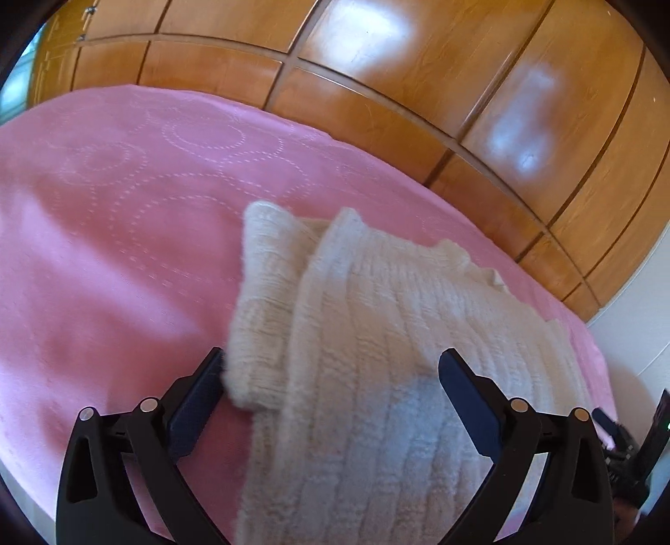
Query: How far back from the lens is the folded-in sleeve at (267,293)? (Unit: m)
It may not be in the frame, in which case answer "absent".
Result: 0.119 meters
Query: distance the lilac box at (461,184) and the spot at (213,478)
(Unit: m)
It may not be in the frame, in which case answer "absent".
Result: absent
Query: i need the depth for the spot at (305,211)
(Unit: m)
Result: 0.232 meters
